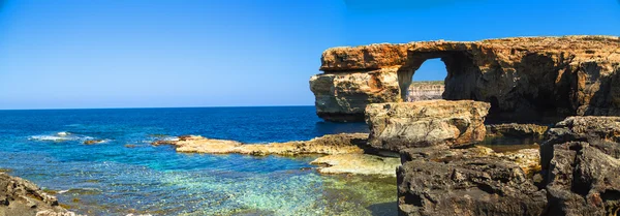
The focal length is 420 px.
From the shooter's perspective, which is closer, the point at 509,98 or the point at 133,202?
the point at 133,202

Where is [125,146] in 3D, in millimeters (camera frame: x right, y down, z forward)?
(-17640, 3657, 39719)

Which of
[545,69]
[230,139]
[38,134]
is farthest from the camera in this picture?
[38,134]

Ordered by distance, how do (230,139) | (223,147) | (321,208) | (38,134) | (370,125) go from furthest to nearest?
(38,134) → (230,139) → (223,147) → (370,125) → (321,208)

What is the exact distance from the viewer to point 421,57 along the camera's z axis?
53875 millimetres

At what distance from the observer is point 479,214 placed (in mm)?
10562

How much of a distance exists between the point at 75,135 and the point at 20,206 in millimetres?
49749

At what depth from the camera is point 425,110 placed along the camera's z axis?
2580 centimetres

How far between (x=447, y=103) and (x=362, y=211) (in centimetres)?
1409

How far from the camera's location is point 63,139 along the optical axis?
49.2 meters

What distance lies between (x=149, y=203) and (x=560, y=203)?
14778 mm

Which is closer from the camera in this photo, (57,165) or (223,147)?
(57,165)

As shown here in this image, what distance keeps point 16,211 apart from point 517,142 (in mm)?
30605

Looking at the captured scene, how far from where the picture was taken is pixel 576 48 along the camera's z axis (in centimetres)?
4009

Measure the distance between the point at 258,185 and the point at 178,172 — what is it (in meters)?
7.20

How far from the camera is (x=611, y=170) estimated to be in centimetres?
1029

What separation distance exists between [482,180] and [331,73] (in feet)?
145

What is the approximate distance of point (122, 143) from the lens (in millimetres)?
43719

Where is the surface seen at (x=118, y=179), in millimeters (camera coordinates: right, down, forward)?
(-10608, 3946, 22984)

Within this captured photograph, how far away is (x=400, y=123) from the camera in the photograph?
994 inches

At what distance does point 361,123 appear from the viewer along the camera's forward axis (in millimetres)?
54375

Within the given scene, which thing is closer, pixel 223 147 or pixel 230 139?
pixel 223 147

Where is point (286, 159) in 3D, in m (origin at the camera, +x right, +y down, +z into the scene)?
(-1.56, 3.48, 27.94)
